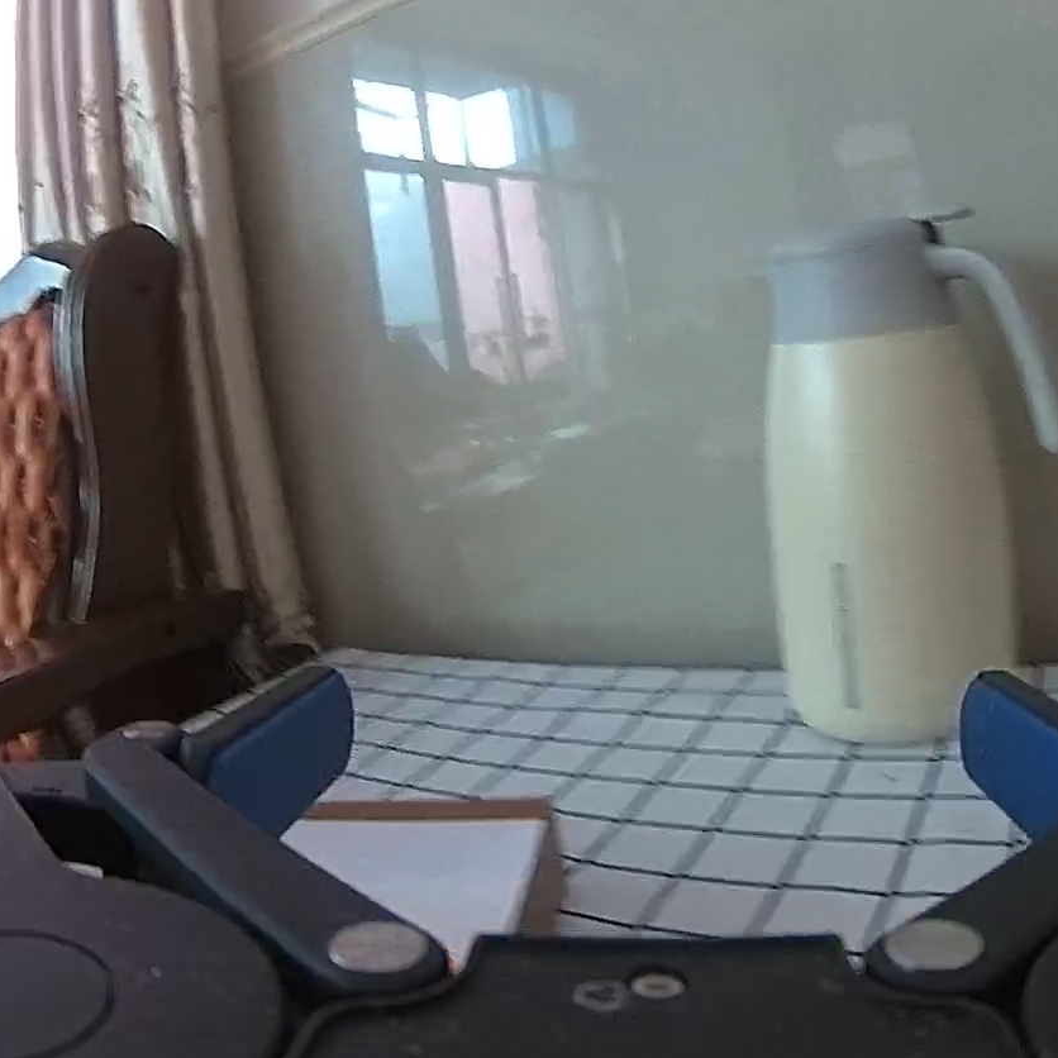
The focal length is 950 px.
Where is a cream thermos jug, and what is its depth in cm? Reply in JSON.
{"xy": [896, 597], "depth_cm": 45.5}
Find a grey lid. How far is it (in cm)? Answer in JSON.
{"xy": [854, 282], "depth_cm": 45.4}
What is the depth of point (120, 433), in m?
0.71
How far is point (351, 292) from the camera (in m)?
0.76
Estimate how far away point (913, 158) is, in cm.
55.4
